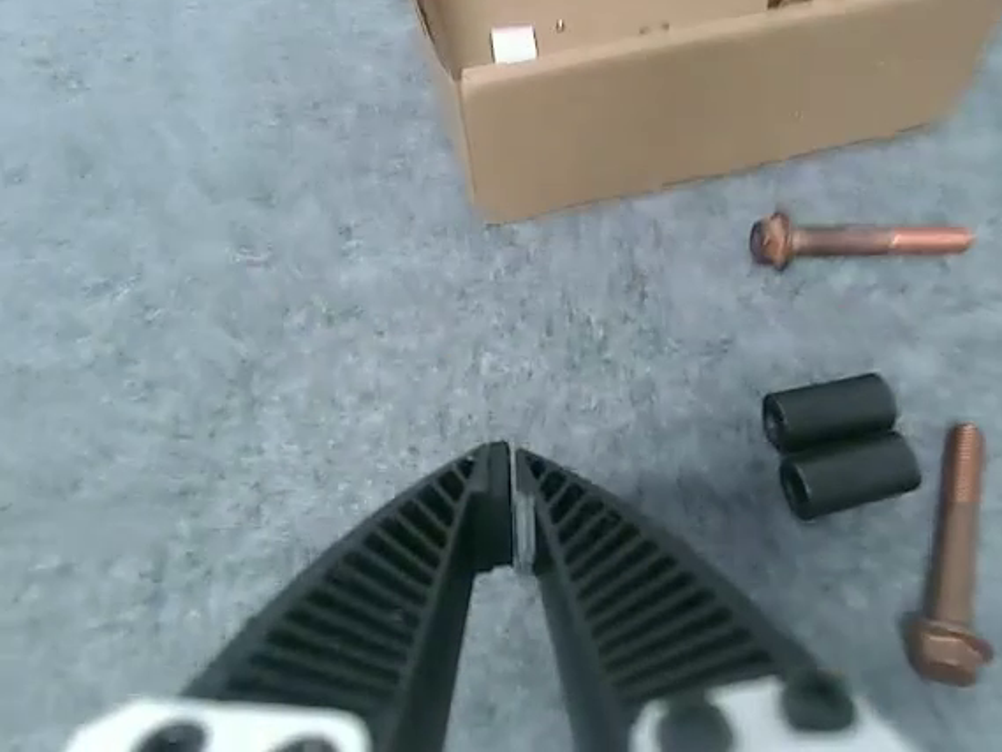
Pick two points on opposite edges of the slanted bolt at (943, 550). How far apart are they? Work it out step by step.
Actual size ≈ 6.1 cm
Edge pixels: (940, 470), (949, 684)
Apparent size = sqrt((949 - 940)^2 + (684 - 470)^2) = 214 px
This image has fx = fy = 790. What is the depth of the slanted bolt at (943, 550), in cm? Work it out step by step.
Distance from the camera = focal length * actual size / apparent size = 790 * 6.1 / 214 = 22.5 cm
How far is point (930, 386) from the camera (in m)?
0.251
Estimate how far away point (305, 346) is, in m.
0.262
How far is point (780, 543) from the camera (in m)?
0.224
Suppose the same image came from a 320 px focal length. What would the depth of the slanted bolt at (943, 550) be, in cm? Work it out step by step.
Distance from the camera = focal length * actual size / apparent size = 320 * 6.1 / 214 = 9.1 cm
